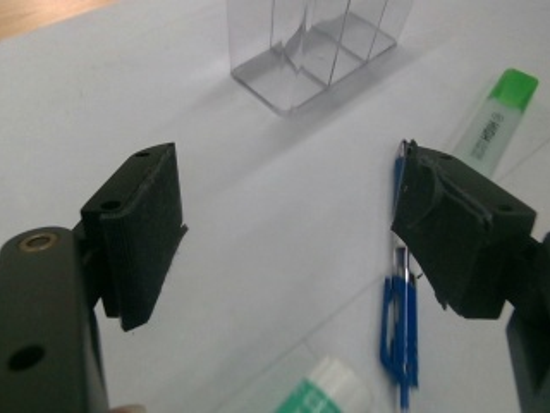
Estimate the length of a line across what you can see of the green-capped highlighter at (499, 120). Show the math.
True size ≈ 2.4 cm
Edge pixels: (479, 110), (514, 128)
Size in pixels = √((514 - 479)² + (128 - 110)²) = 39 px
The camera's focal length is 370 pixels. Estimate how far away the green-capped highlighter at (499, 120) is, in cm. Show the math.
Depth = focal length · true size / size in pixels = 370 · 2.4 / 39 = 22.8 cm
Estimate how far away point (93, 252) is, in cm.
7.9
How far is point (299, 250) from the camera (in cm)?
19.3
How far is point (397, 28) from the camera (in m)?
0.272
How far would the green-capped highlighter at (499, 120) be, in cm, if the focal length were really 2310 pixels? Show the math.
Depth = focal length · true size / size in pixels = 2310 · 2.4 / 39 = 142.2 cm
